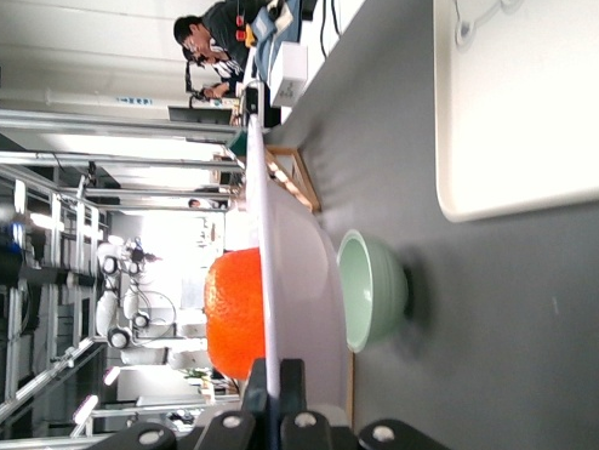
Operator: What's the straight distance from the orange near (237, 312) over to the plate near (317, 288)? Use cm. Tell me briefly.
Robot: ~4.2 centimetres
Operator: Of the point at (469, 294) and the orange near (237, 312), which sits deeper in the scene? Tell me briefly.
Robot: The point at (469, 294) is deeper.
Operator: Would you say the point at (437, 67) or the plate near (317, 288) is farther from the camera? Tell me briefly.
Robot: The point at (437, 67), I'd say.
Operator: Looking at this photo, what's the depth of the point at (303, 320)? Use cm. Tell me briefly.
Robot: 16.3 centimetres or so.
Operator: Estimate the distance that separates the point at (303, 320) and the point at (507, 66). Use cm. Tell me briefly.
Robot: About 30.2 centimetres, straight-line.
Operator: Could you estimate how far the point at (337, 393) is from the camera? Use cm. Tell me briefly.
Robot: Somewhere near 16.5 centimetres.
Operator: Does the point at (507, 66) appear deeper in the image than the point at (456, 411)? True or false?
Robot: false
